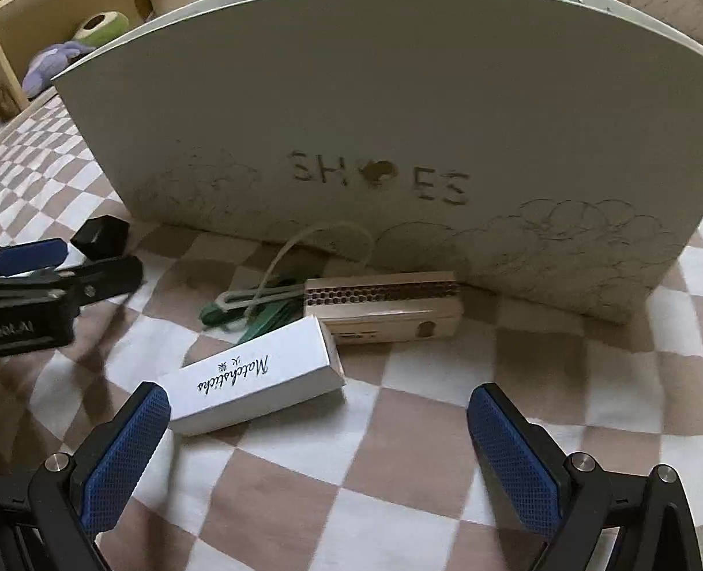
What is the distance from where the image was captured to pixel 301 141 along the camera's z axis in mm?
115

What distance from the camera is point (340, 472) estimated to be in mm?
103

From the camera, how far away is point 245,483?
10.1 centimetres

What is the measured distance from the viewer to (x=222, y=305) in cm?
13.3

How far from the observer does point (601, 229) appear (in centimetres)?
9.6

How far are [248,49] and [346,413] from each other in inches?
4.84

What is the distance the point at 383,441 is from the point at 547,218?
0.090m

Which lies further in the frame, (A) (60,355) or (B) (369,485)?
(A) (60,355)

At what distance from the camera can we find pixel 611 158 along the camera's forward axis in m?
0.077

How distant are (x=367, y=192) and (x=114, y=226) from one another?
0.518 ft

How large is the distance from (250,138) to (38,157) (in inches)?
15.98

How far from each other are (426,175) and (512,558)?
12.5 centimetres

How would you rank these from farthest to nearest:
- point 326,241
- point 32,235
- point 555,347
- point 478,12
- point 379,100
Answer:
point 32,235
point 326,241
point 555,347
point 379,100
point 478,12

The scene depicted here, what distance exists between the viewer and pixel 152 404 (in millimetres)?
90

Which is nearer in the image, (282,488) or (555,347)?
(282,488)

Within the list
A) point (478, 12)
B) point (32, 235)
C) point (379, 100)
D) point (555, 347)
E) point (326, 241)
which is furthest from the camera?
point (32, 235)

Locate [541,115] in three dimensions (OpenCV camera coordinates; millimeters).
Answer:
(52, -45, 78)

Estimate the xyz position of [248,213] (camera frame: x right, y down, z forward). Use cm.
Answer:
(-4.8, -3.4, 15.8)

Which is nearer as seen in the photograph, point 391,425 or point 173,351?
point 391,425

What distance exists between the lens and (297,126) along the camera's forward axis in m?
0.109

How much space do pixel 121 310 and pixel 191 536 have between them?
0.114m

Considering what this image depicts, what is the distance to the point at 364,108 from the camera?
97mm

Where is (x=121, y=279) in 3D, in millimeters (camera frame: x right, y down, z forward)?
(-105, -3, 139)
